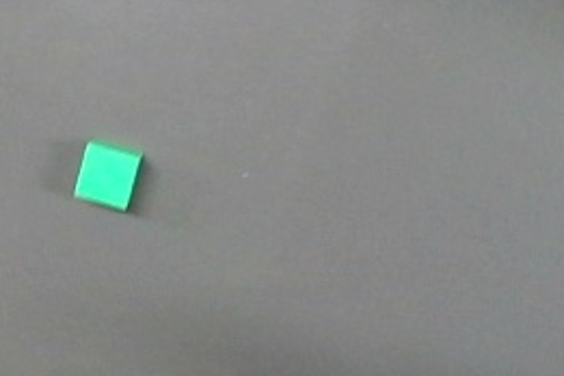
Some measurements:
From the image, the width of the green cube at pixel x=106, y=176 is estimated at 3.8 cm.
